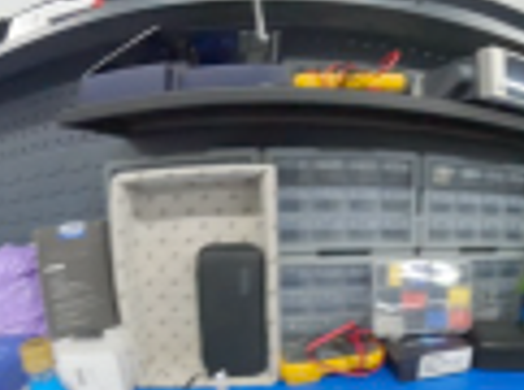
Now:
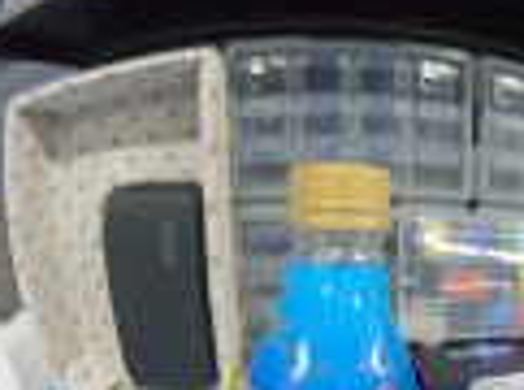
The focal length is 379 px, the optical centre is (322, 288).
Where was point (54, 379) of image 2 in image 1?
[142, 376]
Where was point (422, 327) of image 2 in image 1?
[389, 328]
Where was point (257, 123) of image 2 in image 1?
[285, 204]
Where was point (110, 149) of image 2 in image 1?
[185, 216]
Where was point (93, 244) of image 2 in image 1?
[170, 281]
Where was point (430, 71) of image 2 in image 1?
[391, 168]
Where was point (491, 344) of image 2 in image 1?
[432, 336]
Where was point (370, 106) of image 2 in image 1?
[354, 192]
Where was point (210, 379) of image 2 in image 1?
[260, 366]
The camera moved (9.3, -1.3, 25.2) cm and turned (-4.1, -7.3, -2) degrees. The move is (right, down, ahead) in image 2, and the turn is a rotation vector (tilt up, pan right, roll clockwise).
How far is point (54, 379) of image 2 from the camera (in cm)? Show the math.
In image 1: (142, 376)
Lens distortion: too large to triangulate
Depth ≈ 36.4 cm
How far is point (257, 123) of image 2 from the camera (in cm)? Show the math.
In image 1: (285, 204)
Lens distortion: too large to triangulate
Depth ≈ 38.0 cm
